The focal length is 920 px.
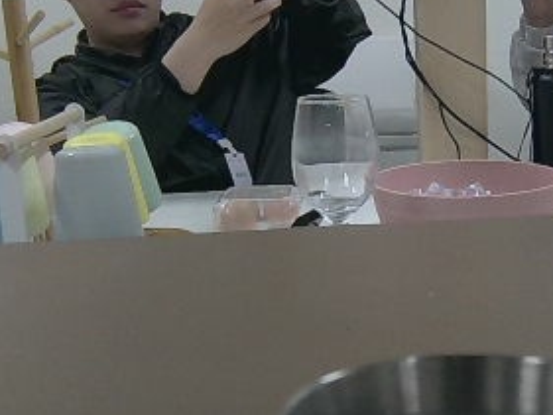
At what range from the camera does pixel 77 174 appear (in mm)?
784

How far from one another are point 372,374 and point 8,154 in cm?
59.7

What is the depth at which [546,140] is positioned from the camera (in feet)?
3.427

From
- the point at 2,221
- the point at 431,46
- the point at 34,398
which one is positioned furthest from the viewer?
the point at 431,46

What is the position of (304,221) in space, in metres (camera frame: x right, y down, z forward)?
(0.029, 0.014, 0.942)

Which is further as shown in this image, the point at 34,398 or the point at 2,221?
the point at 2,221

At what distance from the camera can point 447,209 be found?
2.699 feet

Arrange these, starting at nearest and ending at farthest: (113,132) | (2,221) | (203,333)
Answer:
(203,333) < (2,221) < (113,132)

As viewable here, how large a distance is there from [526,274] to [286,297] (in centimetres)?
15.2

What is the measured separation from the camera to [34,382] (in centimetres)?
45.7

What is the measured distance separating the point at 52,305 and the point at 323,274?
16.7 cm

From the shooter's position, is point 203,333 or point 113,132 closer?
point 203,333

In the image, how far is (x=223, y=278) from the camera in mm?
602

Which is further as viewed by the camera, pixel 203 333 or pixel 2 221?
pixel 2 221

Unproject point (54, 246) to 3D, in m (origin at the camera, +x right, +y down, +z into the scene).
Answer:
(-0.165, 0.030, 0.714)

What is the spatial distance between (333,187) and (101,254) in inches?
8.16

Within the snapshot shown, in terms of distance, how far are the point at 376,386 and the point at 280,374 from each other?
8.65 inches

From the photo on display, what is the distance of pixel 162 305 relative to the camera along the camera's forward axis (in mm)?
557

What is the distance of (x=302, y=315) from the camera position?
1.699 ft

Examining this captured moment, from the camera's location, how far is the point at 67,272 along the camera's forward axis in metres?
0.644

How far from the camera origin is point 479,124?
50.37 inches

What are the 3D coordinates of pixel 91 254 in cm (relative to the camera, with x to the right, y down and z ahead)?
(-13.2, 3.4, 68.1)

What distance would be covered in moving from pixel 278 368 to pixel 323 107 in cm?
35.9
